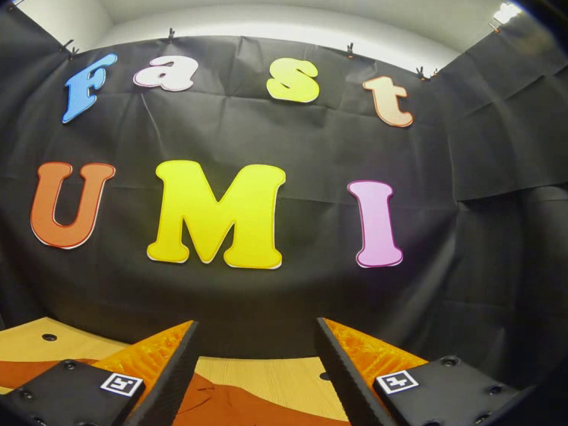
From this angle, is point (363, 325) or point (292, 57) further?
point (292, 57)

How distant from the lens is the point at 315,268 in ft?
2.13

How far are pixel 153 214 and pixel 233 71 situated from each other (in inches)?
25.83

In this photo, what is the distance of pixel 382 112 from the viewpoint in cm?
80.4

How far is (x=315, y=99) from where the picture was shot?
778mm

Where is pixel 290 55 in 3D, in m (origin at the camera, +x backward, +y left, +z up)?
(-0.803, -0.049, 0.732)

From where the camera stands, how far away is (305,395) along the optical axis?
42.1 cm

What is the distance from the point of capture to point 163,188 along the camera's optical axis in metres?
0.61

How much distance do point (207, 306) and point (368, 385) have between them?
0.61m

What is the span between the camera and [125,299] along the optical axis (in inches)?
20.99

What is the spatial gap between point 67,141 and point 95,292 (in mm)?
589

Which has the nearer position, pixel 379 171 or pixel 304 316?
pixel 304 316

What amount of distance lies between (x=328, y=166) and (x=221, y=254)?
1.410 ft

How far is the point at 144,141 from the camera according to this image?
61.8cm

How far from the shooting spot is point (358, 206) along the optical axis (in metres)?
0.71

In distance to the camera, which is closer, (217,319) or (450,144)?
(217,319)

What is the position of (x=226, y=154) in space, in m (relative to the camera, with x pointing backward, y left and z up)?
(-0.672, 0.166, 0.196)

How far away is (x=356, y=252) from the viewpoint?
0.68 meters

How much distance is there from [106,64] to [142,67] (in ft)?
0.74

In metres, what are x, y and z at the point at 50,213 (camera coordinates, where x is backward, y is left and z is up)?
(-0.490, 0.721, 0.002)

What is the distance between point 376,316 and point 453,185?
0.62m
